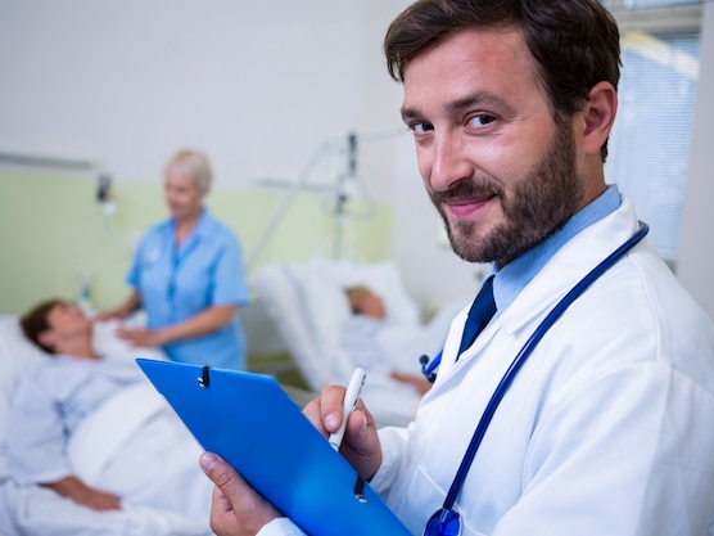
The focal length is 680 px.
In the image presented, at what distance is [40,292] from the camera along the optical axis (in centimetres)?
263

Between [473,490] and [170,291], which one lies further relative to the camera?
[170,291]

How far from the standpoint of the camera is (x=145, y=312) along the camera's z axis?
258 cm

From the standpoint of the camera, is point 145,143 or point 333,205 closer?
point 145,143

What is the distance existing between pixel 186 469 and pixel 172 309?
0.85m

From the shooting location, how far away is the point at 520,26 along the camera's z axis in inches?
31.9

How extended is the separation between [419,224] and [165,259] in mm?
1344

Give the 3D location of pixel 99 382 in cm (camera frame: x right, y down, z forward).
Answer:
(-78, 34, 205)

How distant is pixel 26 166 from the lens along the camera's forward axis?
2.53 m

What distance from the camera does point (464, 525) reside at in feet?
2.50

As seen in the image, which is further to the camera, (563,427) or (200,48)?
(200,48)

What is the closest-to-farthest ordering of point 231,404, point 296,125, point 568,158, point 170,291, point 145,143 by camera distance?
point 231,404, point 568,158, point 170,291, point 145,143, point 296,125

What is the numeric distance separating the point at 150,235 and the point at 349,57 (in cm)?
169

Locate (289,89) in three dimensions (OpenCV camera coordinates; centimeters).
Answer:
(-34, -91, 348)

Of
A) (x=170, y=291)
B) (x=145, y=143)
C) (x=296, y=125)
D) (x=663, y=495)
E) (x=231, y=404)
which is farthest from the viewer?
(x=296, y=125)

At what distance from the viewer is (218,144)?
3229mm

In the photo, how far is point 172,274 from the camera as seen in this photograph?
8.14 ft

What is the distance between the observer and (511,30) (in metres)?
0.81

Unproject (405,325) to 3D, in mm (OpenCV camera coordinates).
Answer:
(223, 268, 3176)

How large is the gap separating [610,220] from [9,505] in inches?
63.9

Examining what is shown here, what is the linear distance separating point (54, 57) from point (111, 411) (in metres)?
1.44

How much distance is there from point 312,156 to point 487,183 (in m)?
2.84

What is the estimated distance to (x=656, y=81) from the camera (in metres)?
1.33
